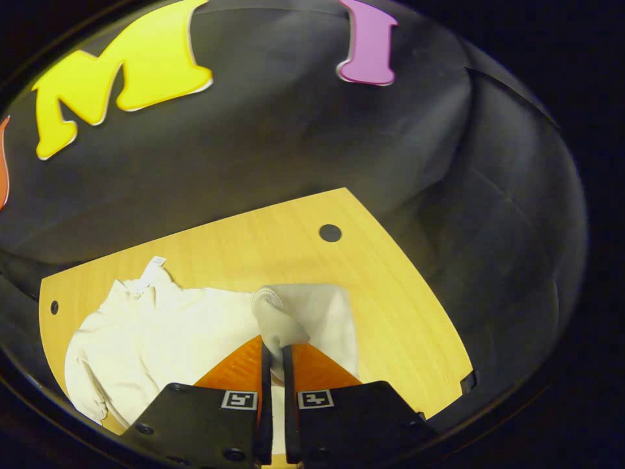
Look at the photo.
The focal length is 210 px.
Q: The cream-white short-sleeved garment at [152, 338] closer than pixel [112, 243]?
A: yes
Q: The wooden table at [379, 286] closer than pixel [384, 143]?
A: yes
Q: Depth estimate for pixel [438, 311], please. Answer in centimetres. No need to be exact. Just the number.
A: 37
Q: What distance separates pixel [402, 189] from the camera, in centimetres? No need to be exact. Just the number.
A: 64
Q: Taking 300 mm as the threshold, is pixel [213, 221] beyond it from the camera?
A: yes
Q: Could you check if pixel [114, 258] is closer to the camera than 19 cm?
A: no
